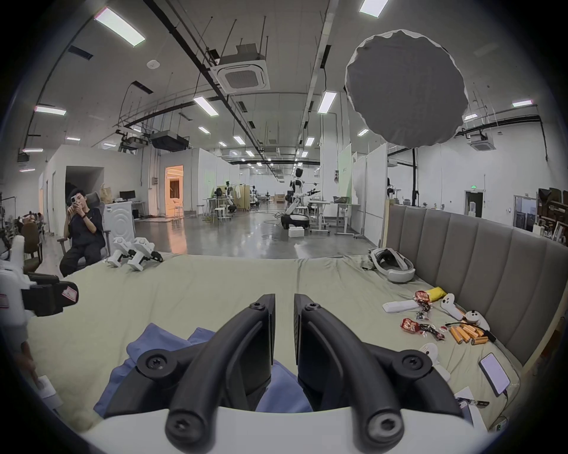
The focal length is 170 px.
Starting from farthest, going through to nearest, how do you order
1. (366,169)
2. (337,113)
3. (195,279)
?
(337,113)
(366,169)
(195,279)

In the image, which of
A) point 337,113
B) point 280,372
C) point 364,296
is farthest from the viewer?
point 337,113

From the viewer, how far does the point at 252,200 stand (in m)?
6.919

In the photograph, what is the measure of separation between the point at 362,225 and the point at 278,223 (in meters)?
2.471

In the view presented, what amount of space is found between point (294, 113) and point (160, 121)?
5632 mm

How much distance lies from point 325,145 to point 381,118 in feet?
17.422

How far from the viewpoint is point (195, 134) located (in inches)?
241.53

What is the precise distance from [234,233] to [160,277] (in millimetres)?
3341

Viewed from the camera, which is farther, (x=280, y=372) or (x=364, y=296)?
(x=364, y=296)

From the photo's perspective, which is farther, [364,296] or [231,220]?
[231,220]

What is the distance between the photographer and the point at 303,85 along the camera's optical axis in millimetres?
4363

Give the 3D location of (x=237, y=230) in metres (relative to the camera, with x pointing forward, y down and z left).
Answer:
(4.153, 0.081, 1.180)

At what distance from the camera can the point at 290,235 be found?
349.1cm

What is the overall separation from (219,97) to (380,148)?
13.318ft

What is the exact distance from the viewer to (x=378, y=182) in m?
2.516

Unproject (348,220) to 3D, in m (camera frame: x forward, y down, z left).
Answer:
(4.265, -0.190, -1.695)

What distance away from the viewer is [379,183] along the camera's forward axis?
98.14 inches

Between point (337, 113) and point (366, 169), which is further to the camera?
point (337, 113)

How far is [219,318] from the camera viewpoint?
1.517 feet

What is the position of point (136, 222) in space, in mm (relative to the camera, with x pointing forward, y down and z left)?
(4947, -211, 5787)

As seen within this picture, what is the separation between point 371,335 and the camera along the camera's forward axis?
381mm

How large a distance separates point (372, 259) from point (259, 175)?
686.9cm

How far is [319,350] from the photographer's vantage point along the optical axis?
6.5 centimetres
